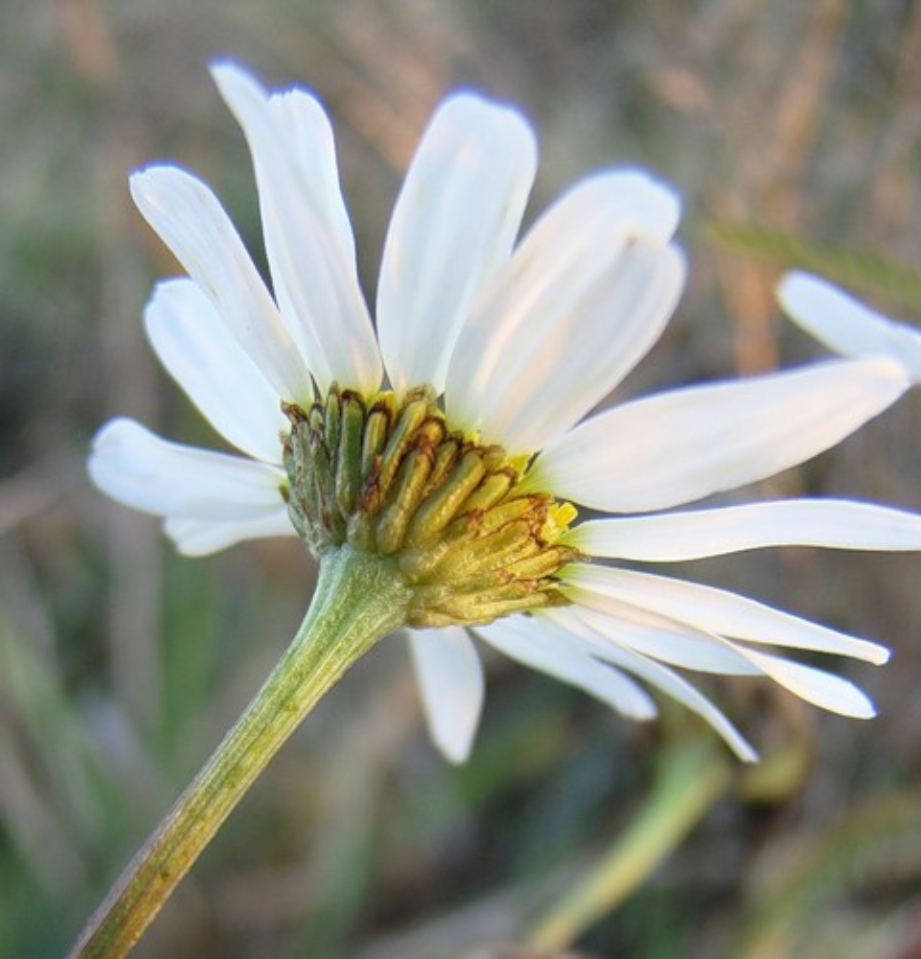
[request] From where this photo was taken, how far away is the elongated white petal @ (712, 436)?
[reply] 0.073 m.
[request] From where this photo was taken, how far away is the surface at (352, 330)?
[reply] 0.080 m.
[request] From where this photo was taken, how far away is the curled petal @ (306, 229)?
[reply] 0.077 m.
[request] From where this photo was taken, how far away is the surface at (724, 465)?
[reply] 0.074 m.
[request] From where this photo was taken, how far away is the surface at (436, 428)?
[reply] 0.080 m.
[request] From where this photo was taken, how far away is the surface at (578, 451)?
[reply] 0.077 m.
